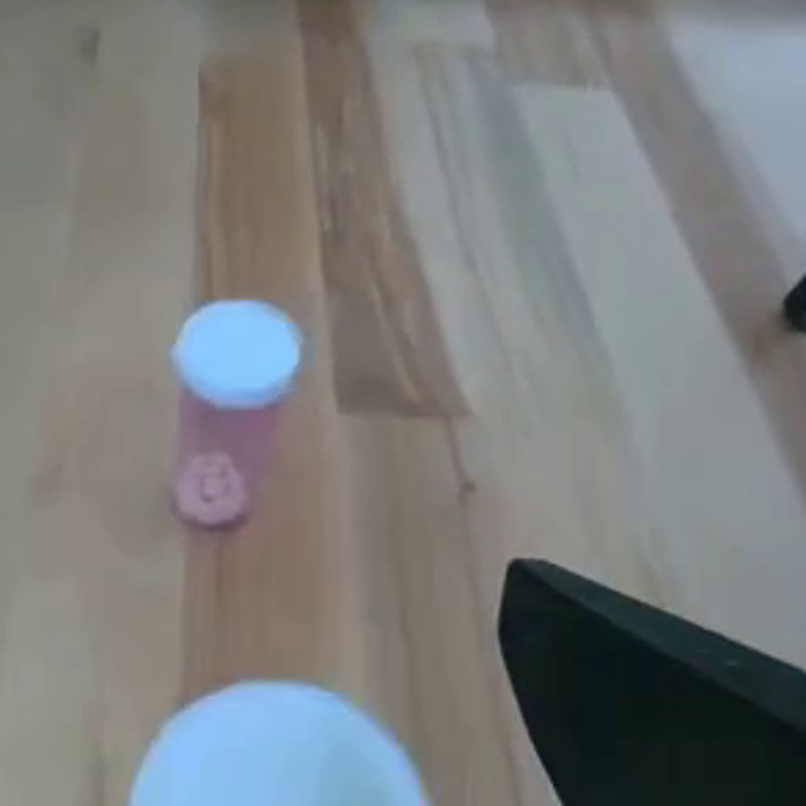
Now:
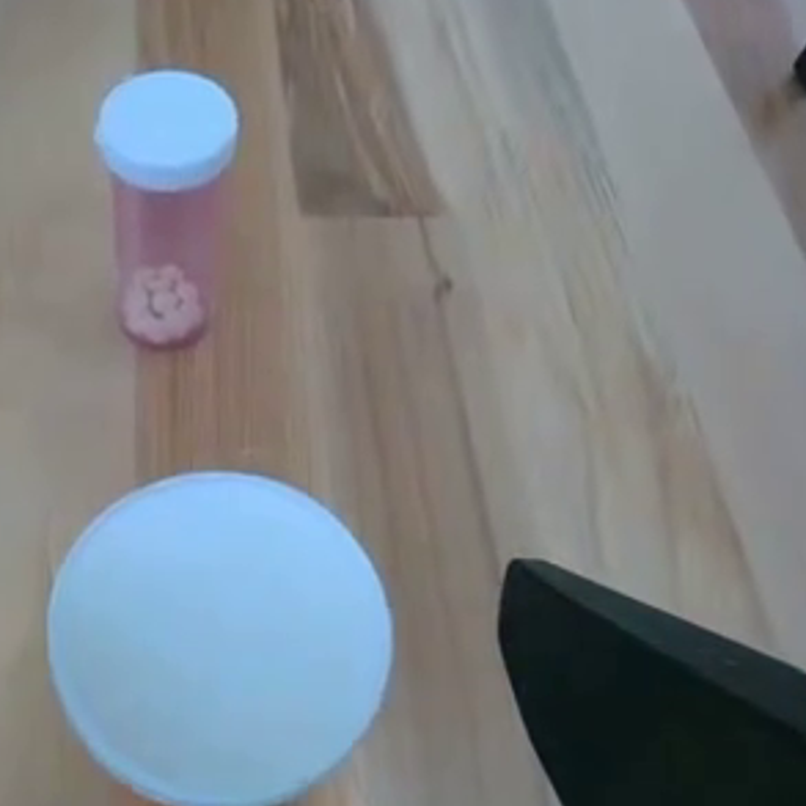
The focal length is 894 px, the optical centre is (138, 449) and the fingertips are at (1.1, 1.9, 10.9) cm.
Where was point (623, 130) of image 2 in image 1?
[630, 354]
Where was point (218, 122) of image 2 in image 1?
[281, 352]
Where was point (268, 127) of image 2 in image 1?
[311, 329]
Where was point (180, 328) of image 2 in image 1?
[227, 512]
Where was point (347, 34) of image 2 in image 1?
[383, 246]
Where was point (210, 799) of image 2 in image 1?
out of view
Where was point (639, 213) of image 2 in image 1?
[646, 431]
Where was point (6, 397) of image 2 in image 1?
[66, 564]
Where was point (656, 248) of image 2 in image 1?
[660, 466]
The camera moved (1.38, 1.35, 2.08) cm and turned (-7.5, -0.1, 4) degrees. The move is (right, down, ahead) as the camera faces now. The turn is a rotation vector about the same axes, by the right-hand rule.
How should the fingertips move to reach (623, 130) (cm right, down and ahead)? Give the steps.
In image 1: (630, 354)
Lens distortion: small
Corrected for the turn = (630, 354) rotated by (7.5, 0.1, -4) degrees = (632, 198)
Parallax in y = 198 - 130 = 68 px
Pixels from centre = 198 - 449 = -251 px
Depth = (focal length × move down - pixels from centre × move ahead) / parallax = (894 × 1.35 - (-251) × 2.08) / 68 = (1206.9 - (-522.08)) / 68 = 1728.98 / 68 = 25.4 cm
Right of the camera ≈ 13.9 cm
Down from the camera ≈ -9.2 cm
Offset = (right, down, depth) - fingertips = (13.9, -9.2, 25.4) - (1.1, 1.9, 10.9) = (12.8, -11.1, 14.5) cm
Would the fingertips close on that exact spot? no
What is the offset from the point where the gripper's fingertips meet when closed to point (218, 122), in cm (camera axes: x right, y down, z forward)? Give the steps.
In image 1: (281, 352)
Lens distortion: small
Corrected for the turn = (281, 352) rotated by (7.5, 0.1, -4) degrees = (275, 221)
Parallax in y = 221 - 122 = 99 px
Pixels from centre = 221 - 449 = -228 px
Depth = (focal length × move down - pixels from centre × move ahead) / parallax = (894 × 1.35 - (-228) × 2.08) / 99 = (1206.9 - (-474.24)) / 99 = 1681.14 / 99 = 17.0 cm
Right of the camera = (x - centre x) × depth / focal length = (218 - 138) × 17.0 / 894 = 1.5 cm
Down from the camera = (y - centre y) × depth / focal length = (122 - 449) × 17.0 / 894 = -6.2 cm
Offset = (right, down, depth) - fingertips = (1.5, -6.2, 17.0) - (1.1, 1.9, 10.9) = (0.4, -8.1, 6.1) cm
Would the fingertips close on that exact spot? no
